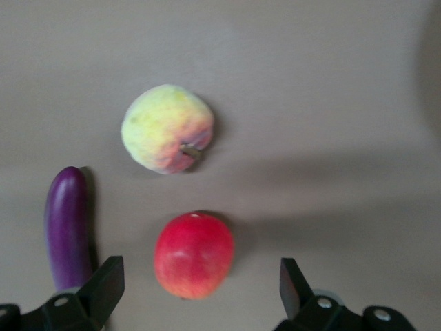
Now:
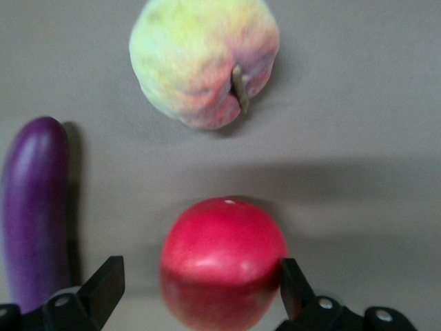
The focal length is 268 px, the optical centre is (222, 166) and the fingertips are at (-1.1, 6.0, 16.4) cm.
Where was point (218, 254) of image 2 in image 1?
[185, 248]
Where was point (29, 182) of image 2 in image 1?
[63, 210]
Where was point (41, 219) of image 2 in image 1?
[72, 234]
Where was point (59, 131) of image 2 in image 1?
[80, 176]
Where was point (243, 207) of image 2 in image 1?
[201, 218]
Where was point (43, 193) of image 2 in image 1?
[73, 217]
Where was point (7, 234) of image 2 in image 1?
[51, 244]
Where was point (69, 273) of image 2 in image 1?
[92, 268]
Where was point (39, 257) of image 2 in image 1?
[72, 259]
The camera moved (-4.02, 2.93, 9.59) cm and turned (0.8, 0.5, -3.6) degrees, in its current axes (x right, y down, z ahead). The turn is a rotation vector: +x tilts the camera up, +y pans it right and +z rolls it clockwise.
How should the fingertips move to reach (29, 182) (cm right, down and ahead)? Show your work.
Same point in image 1: (63, 210)
Lens distortion: small
Corrected for the turn = (63, 210) rotated by (-0.8, -0.5, 3.6) degrees = (57, 204)
Parallax in x = 57 - 29 = 28 px
Pixels from centre = 57 - 222 = -165 px
Depth = (focal length * move right - pixels from centre * move ahead) / parallax = (268 * (-4.02) - (-165) * 9.59) / 28 = (-1077.36 - (-1582.35)) / 28 = 504.99 / 28 = 18.0 cm
Right of the camera: about -13.2 cm
Down from the camera: about 1.1 cm
Offset = (right, down, depth) - fingertips = (-13.2, 1.1, 18.0) - (-1.1, 6.0, 16.4) = (-12.1, -4.9, 1.6) cm
Is that point where the fingertips would close? no
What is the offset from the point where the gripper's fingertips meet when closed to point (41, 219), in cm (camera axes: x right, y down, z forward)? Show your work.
Same point in image 1: (72, 234)
Lens distortion: small
Corrected for the turn = (72, 234) rotated by (-0.8, -0.5, 3.6) degrees = (64, 229)
Parallax in x = 64 - 41 = 23 px
Pixels from centre = 64 - 222 = -158 px
Depth = (focal length * move right - pixels from centre * move ahead) / parallax = (268 * (-4.02) - (-158) * 9.59) / 23 = (-1077.36 - (-1515.22)) / 23 = 437.86 / 23 = 19.0 cm
Right of the camera: about -13.0 cm
Down from the camera: about 3.8 cm
Offset = (right, down, depth) - fingertips = (-13.0, 3.8, 19.0) - (-1.1, 6.0, 16.4) = (-11.9, -2.2, 2.6) cm
Is that point where the fingertips would close? no
